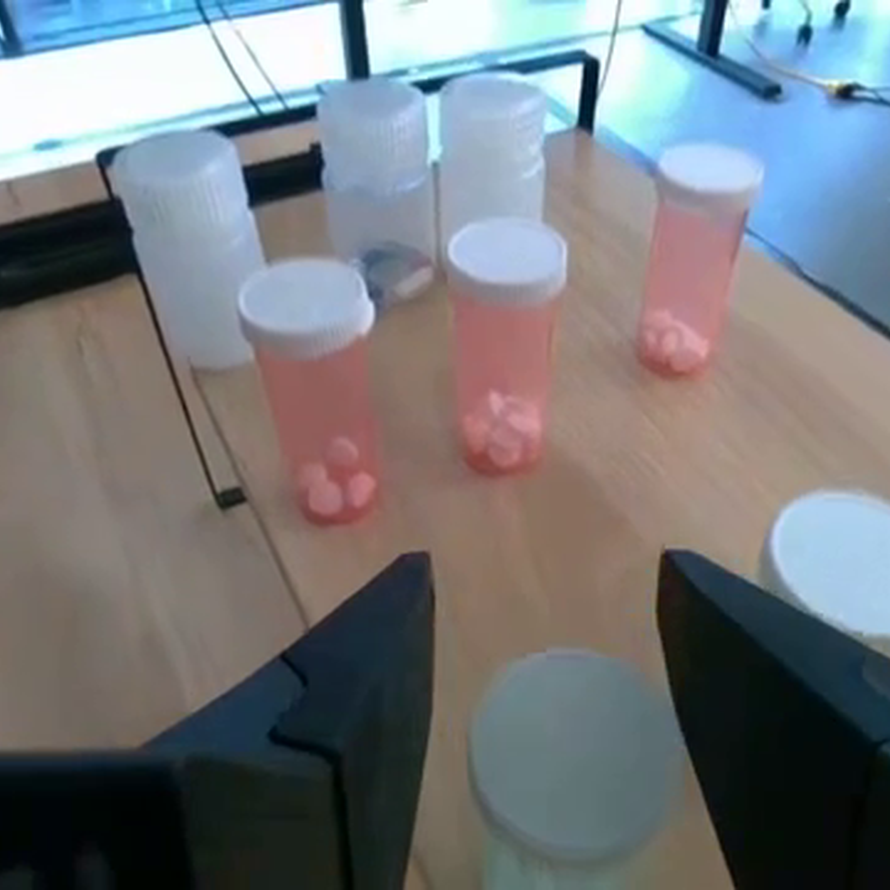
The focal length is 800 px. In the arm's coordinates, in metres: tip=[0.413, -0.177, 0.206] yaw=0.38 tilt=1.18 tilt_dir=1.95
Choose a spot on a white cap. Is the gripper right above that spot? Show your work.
White cap: pixel (305, 307)
Where the gripper would land: below the image
Gap right in the image ≈ -0.047 m
Gap up in the image ≈ 0.069 m
Image right, in the arm's axes = (cos(yaw), sin(yaw)) = (cos(0.38), sin(0.38)) = (0.929, 0.371)
Image up, in the arm's axes = (-sin(yaw), cos(yaw)) = (-0.371, 0.929)
Move = gap right * image right + gap up * image up = -0.047 * (0.929, 0.371) + 0.069 * (-0.371, 0.929) = (-0.069, 0.047) m
New position = tip + move = (0.413, -0.177) + (-0.069, 0.047) = (0.344, -0.130) m
Length of the move = sqrt((-0.069)^2 + 0.047^2) = 0.083 m
Lined up (within 0.02 m)? 0.083 >= 0.02, so no
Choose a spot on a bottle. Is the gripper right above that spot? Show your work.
Bottle: pixel (710, 174)
Where the gripper would land: below the image
Gap right in the image ≈ 0.046 m
Gap up in the image ≈ 0.126 m
Image right, in the arm's axes = (cos(yaw), sin(yaw)) = (cos(0.38), sin(0.38)) = (0.929, 0.371)
Image up, in the arm's axes = (-sin(yaw), cos(yaw)) = (-0.371, 0.929)
Move = gap right * image right + gap up * image up = 0.046 * (0.929, 0.371) + 0.126 * (-0.371, 0.929) = (-0.004, 0.134) m
New position = tip + move = (0.413, -0.177) + (-0.004, 0.134) = (0.409, -0.043) m
Length of the move = sqrt((-0.004)^2 + 0.134^2) = 0.134 m
Lined up (within 0.02 m)? 0.134 >= 0.02, so no
